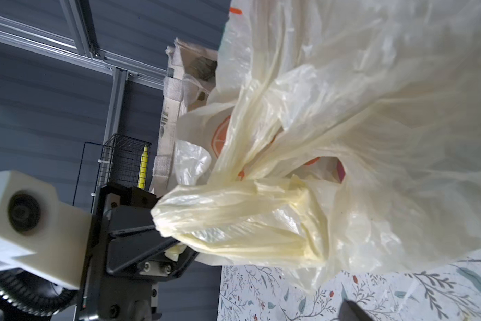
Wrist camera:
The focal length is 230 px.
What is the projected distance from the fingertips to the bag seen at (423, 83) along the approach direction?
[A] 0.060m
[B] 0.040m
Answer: [B]
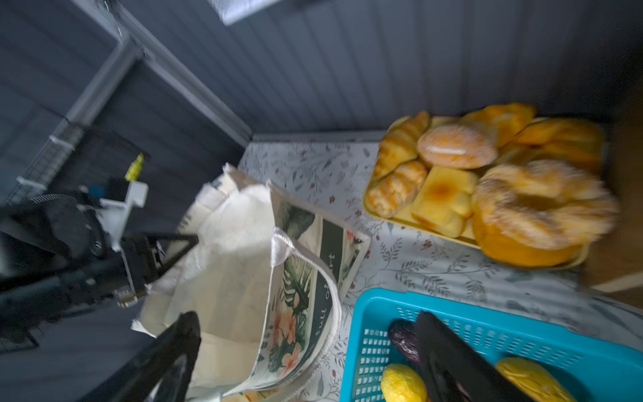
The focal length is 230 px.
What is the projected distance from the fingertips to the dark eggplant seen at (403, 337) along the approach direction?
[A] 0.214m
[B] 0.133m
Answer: [B]
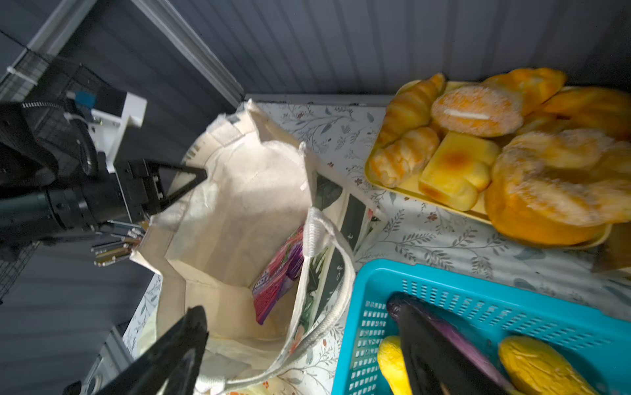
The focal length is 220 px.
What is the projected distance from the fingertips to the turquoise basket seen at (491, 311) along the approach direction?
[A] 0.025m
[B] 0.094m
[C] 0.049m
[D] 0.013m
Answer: [B]
